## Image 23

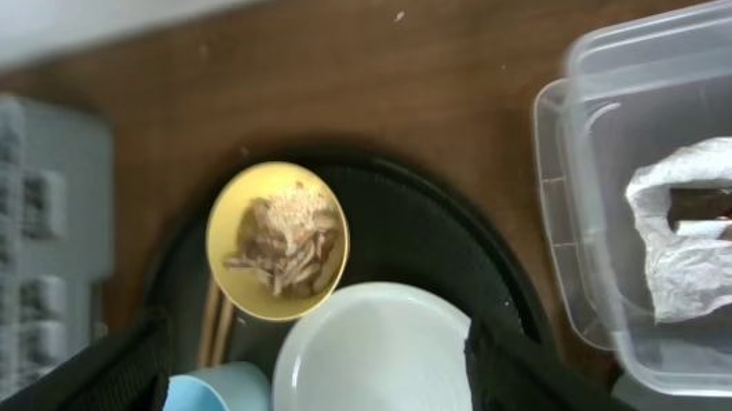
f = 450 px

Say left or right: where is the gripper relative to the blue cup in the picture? Right.
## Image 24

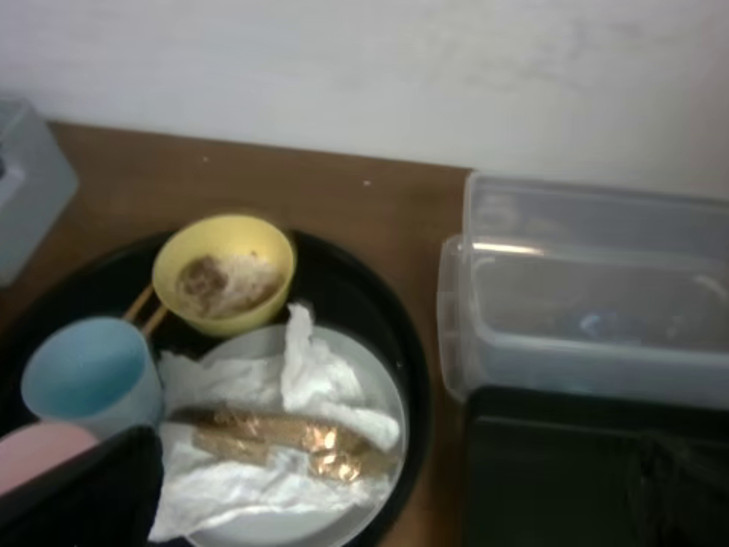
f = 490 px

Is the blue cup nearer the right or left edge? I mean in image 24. Left.
